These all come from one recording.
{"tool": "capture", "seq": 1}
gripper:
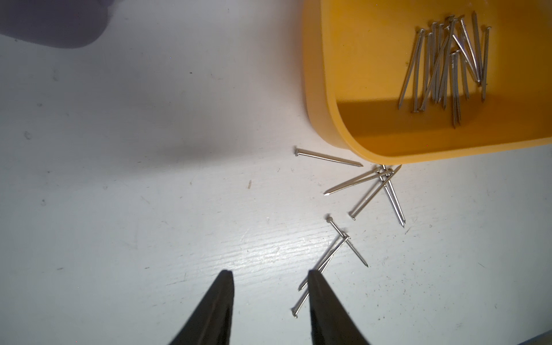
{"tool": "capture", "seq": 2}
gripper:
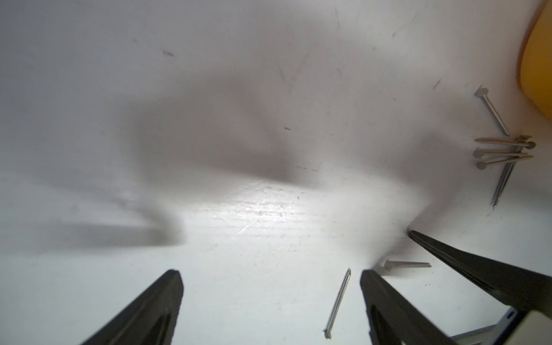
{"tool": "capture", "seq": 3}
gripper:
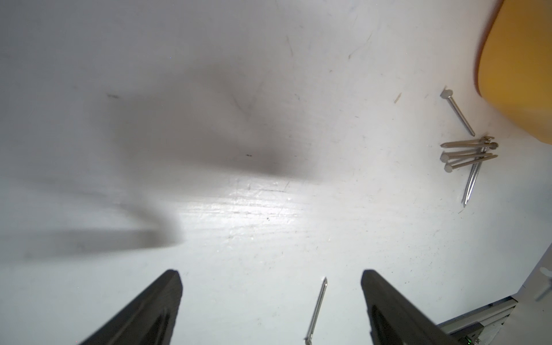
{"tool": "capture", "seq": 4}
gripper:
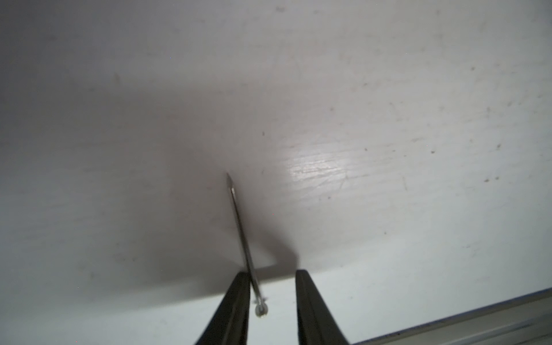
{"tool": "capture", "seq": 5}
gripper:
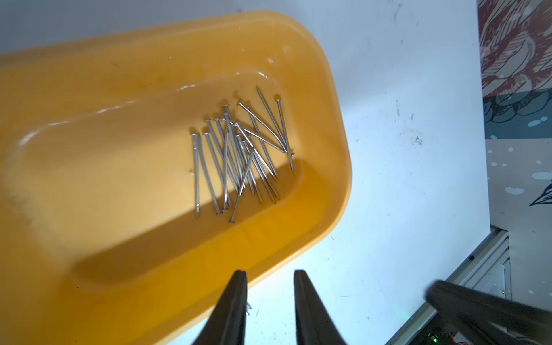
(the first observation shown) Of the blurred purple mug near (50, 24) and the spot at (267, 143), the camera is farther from the spot at (267, 143).
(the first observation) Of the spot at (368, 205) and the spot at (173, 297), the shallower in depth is the spot at (173, 297).
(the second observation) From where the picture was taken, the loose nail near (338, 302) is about 18.1 centimeters away.
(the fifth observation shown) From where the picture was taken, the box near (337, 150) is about 16.7 centimeters away.
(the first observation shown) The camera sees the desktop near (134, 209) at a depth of 16.2 centimeters.
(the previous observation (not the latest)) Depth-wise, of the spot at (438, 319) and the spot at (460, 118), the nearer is the spot at (460, 118).
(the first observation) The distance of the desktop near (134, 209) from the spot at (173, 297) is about 8.3 centimeters.
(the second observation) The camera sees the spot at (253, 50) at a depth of 9.0 centimeters.
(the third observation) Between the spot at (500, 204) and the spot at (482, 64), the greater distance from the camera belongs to the spot at (500, 204).
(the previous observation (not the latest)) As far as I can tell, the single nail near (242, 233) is 7.3 centimeters from the camera.
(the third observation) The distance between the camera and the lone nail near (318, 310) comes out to 18.4 centimeters.
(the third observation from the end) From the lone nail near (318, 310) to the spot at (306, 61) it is 19.8 centimeters.
